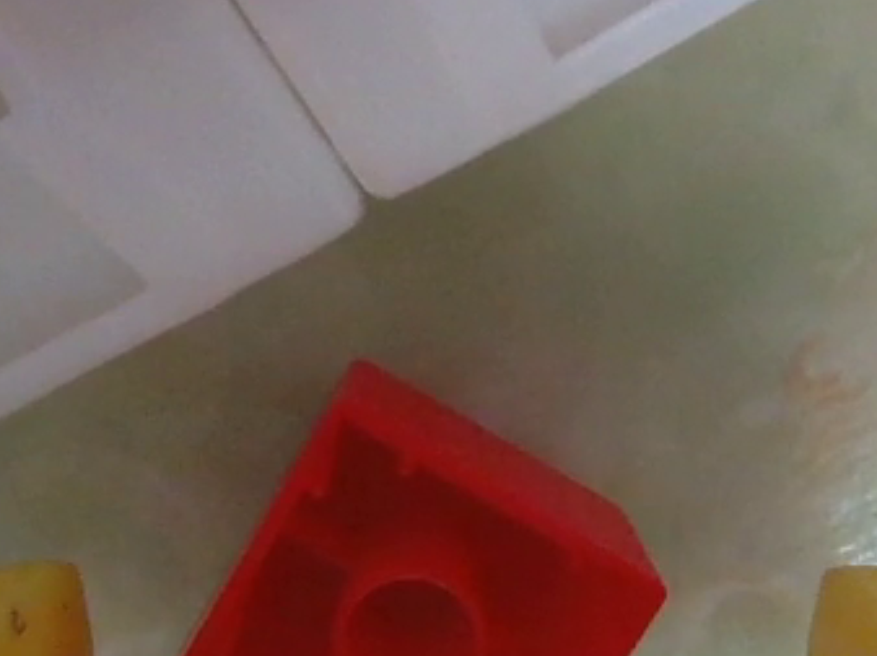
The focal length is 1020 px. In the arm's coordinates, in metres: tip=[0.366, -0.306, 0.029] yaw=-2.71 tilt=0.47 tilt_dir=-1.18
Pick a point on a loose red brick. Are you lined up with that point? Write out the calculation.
Loose red brick: pixel (387, 652)
Going straight down, the gripper lands at: (447, 551)
Gap right in the image ≈ -0.005 m
Gap up in the image ≈ -0.006 m
Image right, in the arm's axes = (cos(yaw), sin(yaw)) = (cos(-2.71), sin(-2.71)) = (-0.908, -0.418)
Image up, in the arm's axes = (-sin(yaw), cos(yaw)) = (0.418, -0.908)
Move = gap right · image right + gap up · image up = -0.005 · (-0.908, -0.418) + (-0.006) · (0.418, -0.908) = (0.002, 0.008) m
New position = tip + move = (0.366, -0.306) + (0.002, 0.008) = (0.368, -0.298) m
Distance to move = √(0.002² + 0.008²) = 0.008 m
Lined up (within 0.02 m)? 0.008 < 0.02, so yes
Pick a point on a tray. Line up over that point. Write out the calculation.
Tray: pixel (206, 107)
Going straight down, the gripper lands at: (447, 551)
Gap right in the image ≈ -0.016 m
Gap up in the image ≈ 0.038 m
Image right, in the arm's axes = (cos(yaw), sin(yaw)) = (cos(-2.71), sin(-2.71)) = (-0.908, -0.418)
Image up, in the arm's axes = (-sin(yaw), cos(yaw)) = (0.418, -0.908)
Move = gap right · image right + gap up · image up = -0.016 · (-0.908, -0.418) + 0.038 · (0.418, -0.908) = (0.030, -0.028) m
New position = tip + move = (0.366, -0.306) + (0.030, -0.028) = (0.396, -0.334) m
Distance to move = √(0.030² + (-0.028)²) = 0.041 m
Lined up already (within 0.02 m)? 0.041 ≥ 0.02, so no
